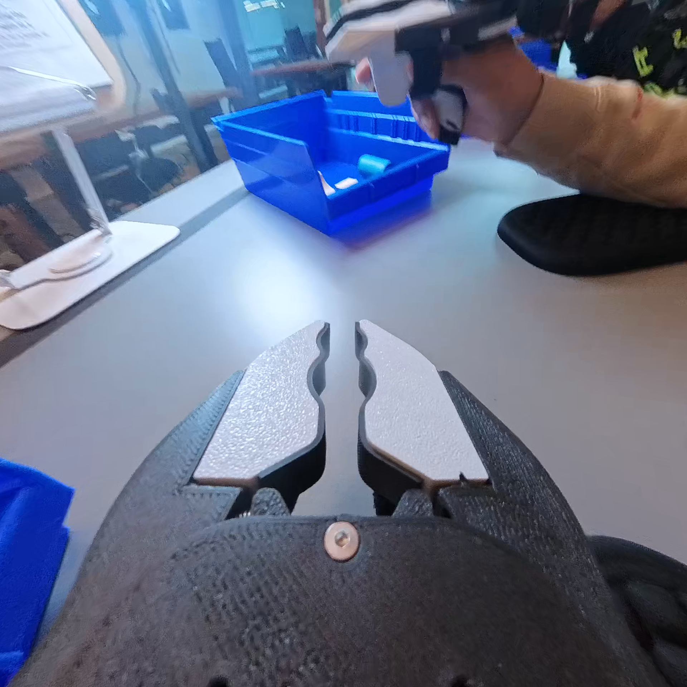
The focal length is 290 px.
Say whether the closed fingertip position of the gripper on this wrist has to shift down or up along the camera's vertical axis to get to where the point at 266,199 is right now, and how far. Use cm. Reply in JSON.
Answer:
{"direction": "up", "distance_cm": 22.1}

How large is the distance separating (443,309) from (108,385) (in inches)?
11.24

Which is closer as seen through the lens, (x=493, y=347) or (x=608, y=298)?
(x=493, y=347)

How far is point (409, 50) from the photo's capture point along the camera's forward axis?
215mm

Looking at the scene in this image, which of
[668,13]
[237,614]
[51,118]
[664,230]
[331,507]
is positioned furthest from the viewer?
[668,13]

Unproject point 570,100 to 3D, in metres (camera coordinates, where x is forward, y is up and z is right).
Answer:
(0.261, 0.220, 0.206)

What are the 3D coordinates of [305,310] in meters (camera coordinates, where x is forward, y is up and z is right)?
(0.272, 0.031, -0.036)

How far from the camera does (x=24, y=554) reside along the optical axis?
12.3cm

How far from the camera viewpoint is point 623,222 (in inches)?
10.77

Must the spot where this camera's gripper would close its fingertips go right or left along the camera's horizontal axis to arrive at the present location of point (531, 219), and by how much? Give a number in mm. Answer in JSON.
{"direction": "right", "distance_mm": 196}

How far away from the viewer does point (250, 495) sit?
0.204 ft

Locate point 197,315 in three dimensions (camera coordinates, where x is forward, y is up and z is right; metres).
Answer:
(0.285, 0.027, -0.144)

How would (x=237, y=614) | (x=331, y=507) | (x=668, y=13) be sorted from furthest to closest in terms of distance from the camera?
1. (x=668, y=13)
2. (x=331, y=507)
3. (x=237, y=614)

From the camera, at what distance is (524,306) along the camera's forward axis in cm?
24.3

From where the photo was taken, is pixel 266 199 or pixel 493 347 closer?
pixel 493 347

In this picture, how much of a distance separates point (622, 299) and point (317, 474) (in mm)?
292

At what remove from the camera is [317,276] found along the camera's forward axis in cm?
30.8

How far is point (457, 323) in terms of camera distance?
238mm

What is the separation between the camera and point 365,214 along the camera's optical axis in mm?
373

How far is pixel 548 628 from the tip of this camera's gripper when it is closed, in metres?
0.118

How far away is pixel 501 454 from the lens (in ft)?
0.227

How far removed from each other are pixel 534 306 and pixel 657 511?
152 mm

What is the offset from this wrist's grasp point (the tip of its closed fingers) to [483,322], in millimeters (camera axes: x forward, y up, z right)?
(92, 8, 115)

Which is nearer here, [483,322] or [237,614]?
[237,614]

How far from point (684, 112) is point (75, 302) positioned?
0.621 m

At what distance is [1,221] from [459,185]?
1996mm

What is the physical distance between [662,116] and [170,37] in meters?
4.697
